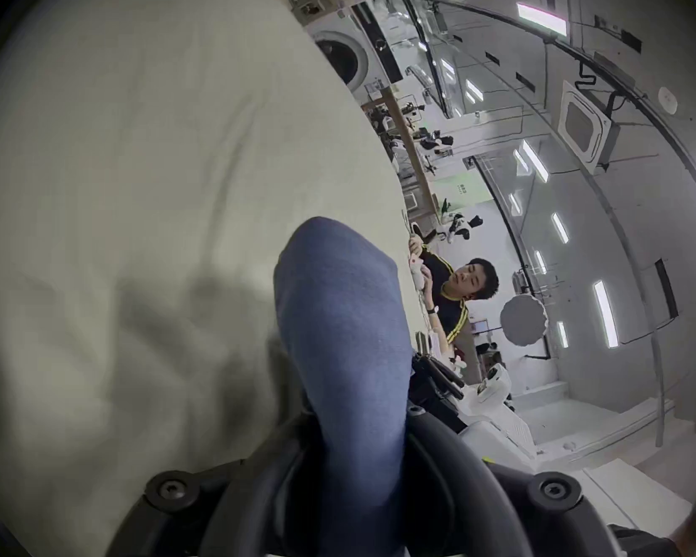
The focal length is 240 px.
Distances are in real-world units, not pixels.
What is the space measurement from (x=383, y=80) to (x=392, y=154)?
129.27 inches

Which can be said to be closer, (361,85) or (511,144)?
(361,85)

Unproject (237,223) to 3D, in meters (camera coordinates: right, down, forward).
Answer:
(-0.095, -0.048, 0.189)

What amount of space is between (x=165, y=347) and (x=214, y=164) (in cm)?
15.1

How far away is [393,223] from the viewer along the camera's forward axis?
80.7 centimetres

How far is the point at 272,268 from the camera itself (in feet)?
0.72

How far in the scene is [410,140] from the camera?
1.59 m

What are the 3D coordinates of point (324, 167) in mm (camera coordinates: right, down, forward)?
(-43, -193, 390)

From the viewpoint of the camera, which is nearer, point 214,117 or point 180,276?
point 180,276

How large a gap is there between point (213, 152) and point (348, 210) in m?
0.29

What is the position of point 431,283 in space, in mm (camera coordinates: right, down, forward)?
(357, 18, 984)

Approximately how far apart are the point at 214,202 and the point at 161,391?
14.2 cm

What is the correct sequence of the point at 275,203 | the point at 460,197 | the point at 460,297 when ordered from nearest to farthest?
1. the point at 275,203
2. the point at 460,297
3. the point at 460,197

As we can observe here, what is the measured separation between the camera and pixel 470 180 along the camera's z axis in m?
4.84

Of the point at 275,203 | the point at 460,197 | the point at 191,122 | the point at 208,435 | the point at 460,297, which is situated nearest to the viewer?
the point at 208,435

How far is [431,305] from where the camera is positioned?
969 mm

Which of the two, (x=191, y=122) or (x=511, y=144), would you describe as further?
(x=511, y=144)

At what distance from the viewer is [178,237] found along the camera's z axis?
0.442 ft

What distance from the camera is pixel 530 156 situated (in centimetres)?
394.4

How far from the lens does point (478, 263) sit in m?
1.08

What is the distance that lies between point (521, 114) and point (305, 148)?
7.74 m

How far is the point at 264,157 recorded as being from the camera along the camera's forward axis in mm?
239

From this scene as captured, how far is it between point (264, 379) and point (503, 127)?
7855 millimetres
